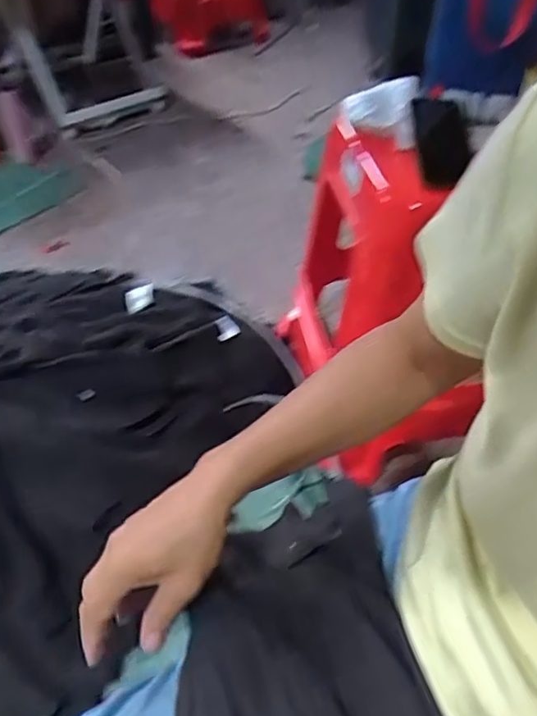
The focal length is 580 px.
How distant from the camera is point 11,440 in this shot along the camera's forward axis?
29.58 inches

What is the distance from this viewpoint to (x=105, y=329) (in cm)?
96.7

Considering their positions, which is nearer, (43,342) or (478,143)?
(478,143)

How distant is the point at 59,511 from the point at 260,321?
0.568 meters

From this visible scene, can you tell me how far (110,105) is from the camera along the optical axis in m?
1.776

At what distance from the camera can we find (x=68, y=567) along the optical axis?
735 millimetres

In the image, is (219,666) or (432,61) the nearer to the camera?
(219,666)

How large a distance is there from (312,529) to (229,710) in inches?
6.71

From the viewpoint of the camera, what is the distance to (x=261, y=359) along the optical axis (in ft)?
3.376

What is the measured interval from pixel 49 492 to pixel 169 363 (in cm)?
27.1

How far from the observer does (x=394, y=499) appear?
1.803ft

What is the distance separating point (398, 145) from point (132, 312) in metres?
0.537

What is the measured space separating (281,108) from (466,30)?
1.241 metres

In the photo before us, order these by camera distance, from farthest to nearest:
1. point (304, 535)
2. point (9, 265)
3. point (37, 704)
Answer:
point (9, 265)
point (37, 704)
point (304, 535)

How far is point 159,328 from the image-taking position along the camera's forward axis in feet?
3.238

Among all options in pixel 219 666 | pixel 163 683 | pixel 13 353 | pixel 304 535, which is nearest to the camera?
pixel 219 666

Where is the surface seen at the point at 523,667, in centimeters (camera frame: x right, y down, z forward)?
(14.1, 17.1, 32.1)

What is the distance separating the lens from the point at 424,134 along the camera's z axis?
2.448 ft

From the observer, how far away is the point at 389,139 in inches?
29.13

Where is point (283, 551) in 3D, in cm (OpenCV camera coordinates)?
(1.3, 15.9, 48.5)

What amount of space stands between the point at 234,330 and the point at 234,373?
0.082 m

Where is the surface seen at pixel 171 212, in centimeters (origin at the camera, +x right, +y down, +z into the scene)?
(-25.5, -38.5, 154.1)
